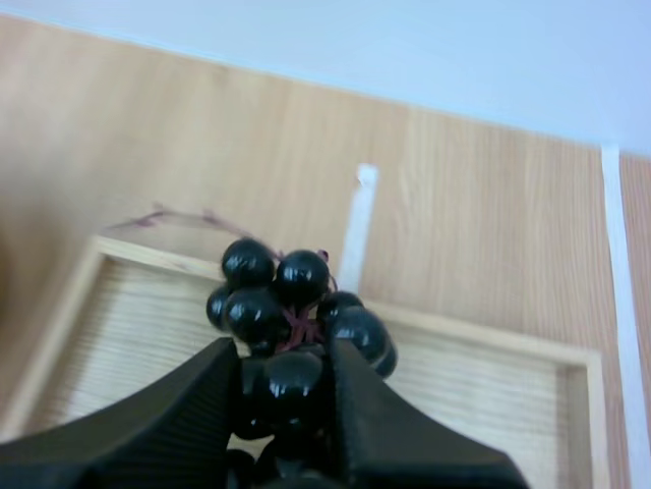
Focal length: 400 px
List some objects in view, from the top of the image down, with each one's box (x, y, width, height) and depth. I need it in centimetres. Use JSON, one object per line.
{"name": "white tape strip", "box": [602, 146, 49, 343], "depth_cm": 21.0}
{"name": "white tape strip", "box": [337, 164, 41, 128], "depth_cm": 23.5}
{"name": "wooden tray", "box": [0, 237, 610, 252], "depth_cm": 19.6}

